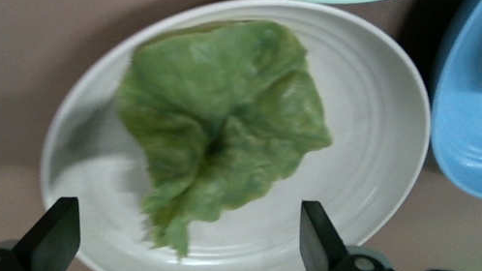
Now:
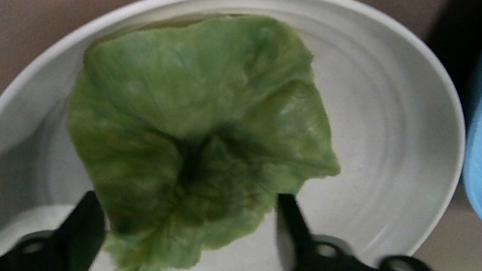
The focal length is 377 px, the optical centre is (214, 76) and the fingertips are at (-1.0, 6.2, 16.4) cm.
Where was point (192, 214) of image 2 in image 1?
[214, 180]
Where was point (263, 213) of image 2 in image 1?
[272, 181]
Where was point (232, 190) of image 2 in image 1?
[246, 161]
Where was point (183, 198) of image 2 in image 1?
[206, 167]
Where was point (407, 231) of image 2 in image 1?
[391, 193]
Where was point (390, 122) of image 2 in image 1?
[372, 102]
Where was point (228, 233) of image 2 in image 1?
[244, 196]
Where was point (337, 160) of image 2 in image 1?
[329, 133]
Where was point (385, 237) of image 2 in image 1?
[373, 199]
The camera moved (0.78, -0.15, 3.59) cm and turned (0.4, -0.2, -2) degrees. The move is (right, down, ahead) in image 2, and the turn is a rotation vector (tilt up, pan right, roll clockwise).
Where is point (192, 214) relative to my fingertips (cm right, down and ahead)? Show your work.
Same point in image 1: (214, 180)
Lens distortion: small
Corrected for the turn = (214, 180) rotated by (-0.4, 0.2, 2) degrees = (212, 183)
Parallax in y = 183 - 214 = -31 px
Pixels from centre = 183 - 76 = 107 px
Depth = (focal length * move down - pixels from centre * move ahead) / parallax = (377 * (-0.15) - 107 * 3.59) / (-31) = (-56.55 - 384.13) / (-31) = -440.68 / (-31) = 14.2 cm
Right of the camera = (x - centre x) * depth / focal length = (192 - 214) * 14.2 / 377 = -0.8 cm
Down from the camera = (y - centre y) * depth / focal length = (214 - 76) * 14.2 / 377 = 5.2 cm
Offset = (right, down, depth) - fingertips = (-0.8, 5.2, 14.2) - (-1.0, 6.2, 16.4) = (0.2, -1.0, -2.2) cm
Between the fingers? maybe
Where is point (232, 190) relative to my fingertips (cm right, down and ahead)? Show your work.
Same point in image 1: (246, 161)
Lens distortion: small
Corrected for the turn = (246, 161) rotated by (-0.4, 0.2, 2) degrees = (244, 165)
Parallax in y = 165 - 190 = -25 px
Pixels from centre = 165 - 76 = 89 px
Depth = (focal length * move down - pixels from centre * move ahead) / parallax = (377 * (-0.15) - 89 * 3.59) / (-25) = (-56.55 - 319.51) / (-25) = -376.06 / (-25) = 15.0 cm
Right of the camera = (x - centre x) * depth / focal length = (232 - 214) * 15.0 / 377 = 0.7 cm
Down from the camera = (y - centre y) * depth / focal length = (190 - 76) * 15.0 / 377 = 4.5 cm
Offset = (right, down, depth) - fingertips = (0.7, 4.5, 15.0) - (-1.0, 6.2, 16.4) = (1.7, -1.7, -1.4) cm
Between the fingers? maybe
